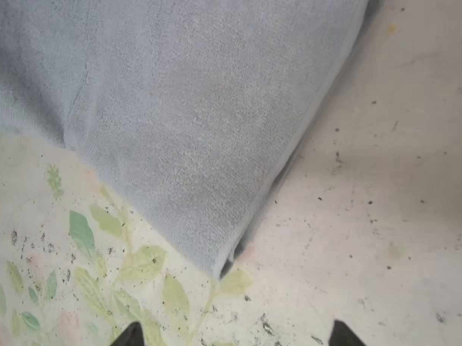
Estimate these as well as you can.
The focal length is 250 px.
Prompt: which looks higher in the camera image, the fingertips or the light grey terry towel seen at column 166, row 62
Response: the light grey terry towel seen at column 166, row 62

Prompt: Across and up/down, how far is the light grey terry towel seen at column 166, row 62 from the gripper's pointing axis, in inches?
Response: left 1.8 inches / up 3.3 inches

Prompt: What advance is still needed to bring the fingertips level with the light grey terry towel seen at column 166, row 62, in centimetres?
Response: 13.4 centimetres

